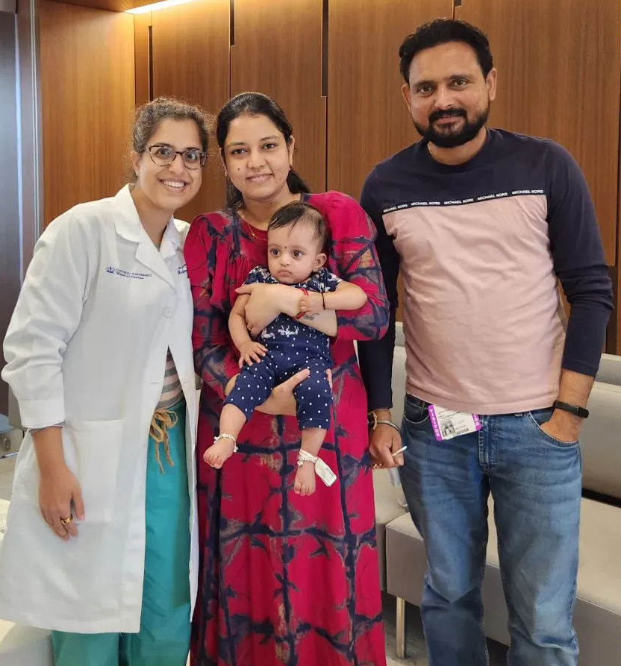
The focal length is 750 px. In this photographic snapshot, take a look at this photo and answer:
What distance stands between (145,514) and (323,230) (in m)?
0.79

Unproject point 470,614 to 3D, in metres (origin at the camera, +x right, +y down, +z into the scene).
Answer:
(0.41, 0.72, 1.91)

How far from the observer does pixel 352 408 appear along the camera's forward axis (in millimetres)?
1791

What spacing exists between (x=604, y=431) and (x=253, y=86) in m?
2.84

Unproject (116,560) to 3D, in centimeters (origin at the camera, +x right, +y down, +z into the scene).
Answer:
(-44, 52, 172)

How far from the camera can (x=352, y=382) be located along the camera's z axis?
1802 mm

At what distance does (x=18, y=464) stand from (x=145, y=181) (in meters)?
0.73

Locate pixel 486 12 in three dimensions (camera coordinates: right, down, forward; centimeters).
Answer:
(77, -140, 328)

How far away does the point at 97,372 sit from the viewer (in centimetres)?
169

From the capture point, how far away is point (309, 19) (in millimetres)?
3984

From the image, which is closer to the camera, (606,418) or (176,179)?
(176,179)

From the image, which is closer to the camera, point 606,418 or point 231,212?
point 231,212

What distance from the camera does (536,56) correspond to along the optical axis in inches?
124

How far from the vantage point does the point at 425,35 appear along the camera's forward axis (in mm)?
1717

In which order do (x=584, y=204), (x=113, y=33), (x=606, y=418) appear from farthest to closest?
1. (x=113, y=33)
2. (x=606, y=418)
3. (x=584, y=204)

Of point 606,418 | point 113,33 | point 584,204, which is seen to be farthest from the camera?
point 113,33

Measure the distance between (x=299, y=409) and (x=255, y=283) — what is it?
12.1 inches

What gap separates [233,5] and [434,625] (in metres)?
3.69

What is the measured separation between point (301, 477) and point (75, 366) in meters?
0.57

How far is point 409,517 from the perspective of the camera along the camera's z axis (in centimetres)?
257

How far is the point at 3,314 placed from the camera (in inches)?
191

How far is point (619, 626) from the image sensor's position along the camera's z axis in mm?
1971

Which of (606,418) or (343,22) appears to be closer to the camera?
(606,418)
